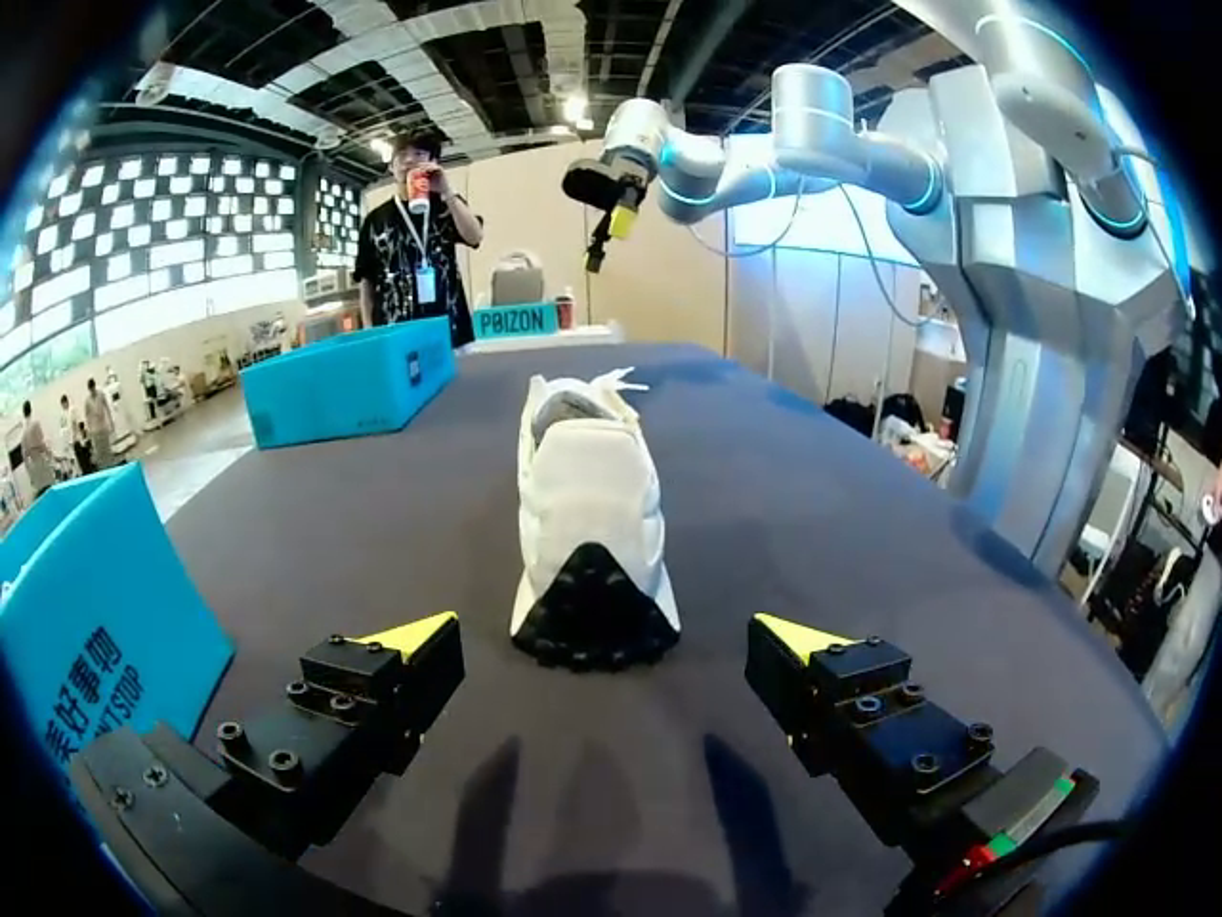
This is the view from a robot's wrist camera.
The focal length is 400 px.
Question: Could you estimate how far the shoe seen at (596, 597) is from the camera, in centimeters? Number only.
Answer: 16.7

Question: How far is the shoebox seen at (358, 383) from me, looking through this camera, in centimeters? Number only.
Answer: 48.6

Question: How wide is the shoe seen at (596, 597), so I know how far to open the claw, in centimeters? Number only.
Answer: 6.1

